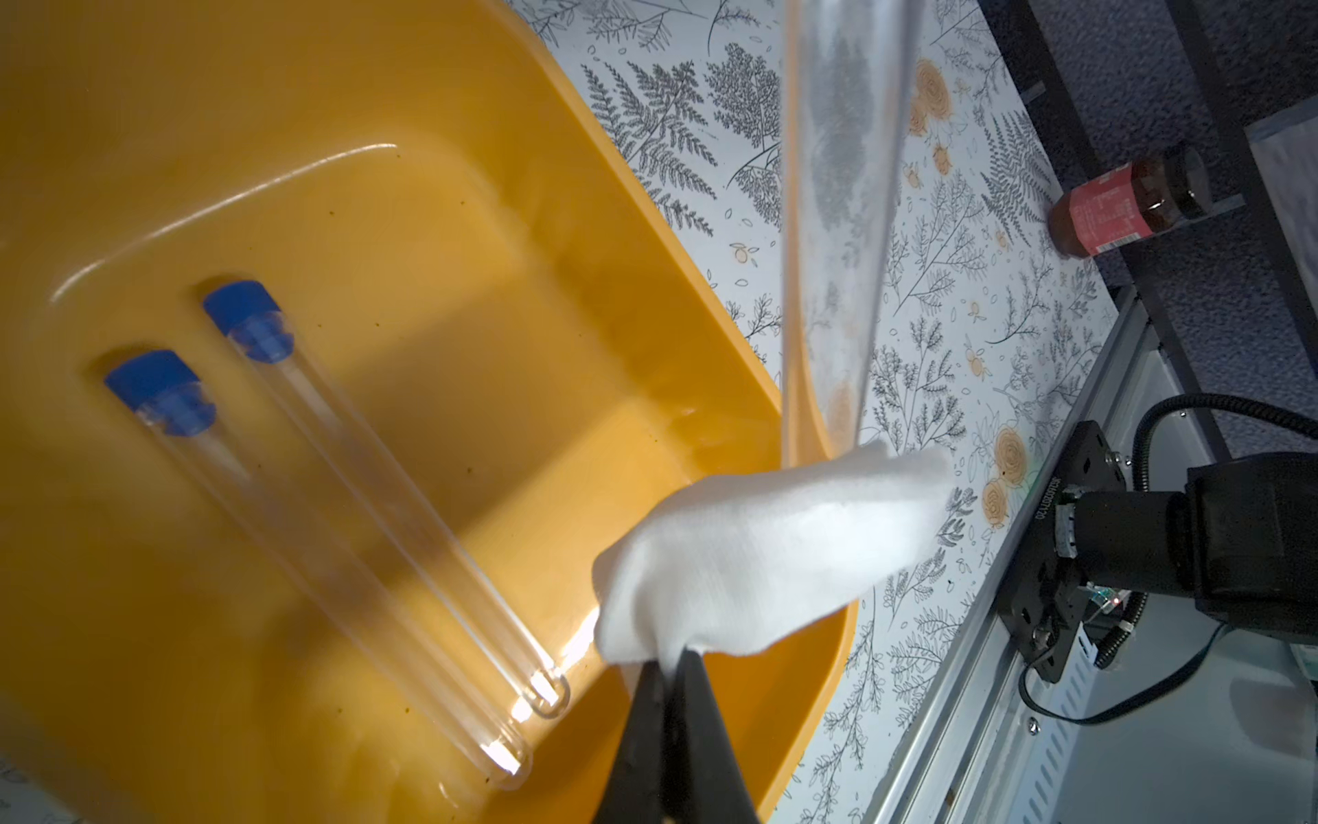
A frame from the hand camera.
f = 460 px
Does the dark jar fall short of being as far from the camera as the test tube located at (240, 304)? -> No.
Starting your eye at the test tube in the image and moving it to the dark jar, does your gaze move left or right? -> Right.
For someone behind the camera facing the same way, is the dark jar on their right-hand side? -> Yes.
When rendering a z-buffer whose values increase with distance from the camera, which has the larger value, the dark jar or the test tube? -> The dark jar.
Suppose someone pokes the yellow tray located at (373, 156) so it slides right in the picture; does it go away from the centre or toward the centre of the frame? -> Toward the centre.
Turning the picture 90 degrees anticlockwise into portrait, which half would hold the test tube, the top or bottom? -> Bottom.
